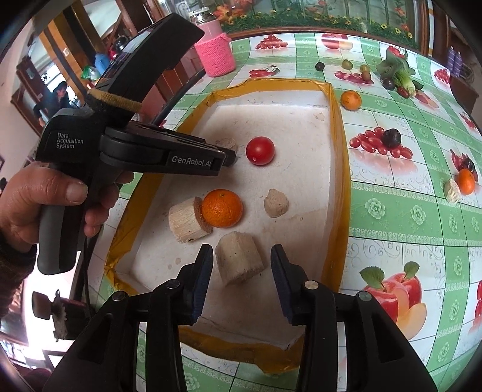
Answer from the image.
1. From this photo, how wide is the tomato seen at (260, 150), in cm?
About 3.0 cm, judging by the image.
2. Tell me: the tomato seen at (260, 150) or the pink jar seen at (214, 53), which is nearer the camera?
The tomato.
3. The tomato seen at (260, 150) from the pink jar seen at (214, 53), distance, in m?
About 0.318 m.
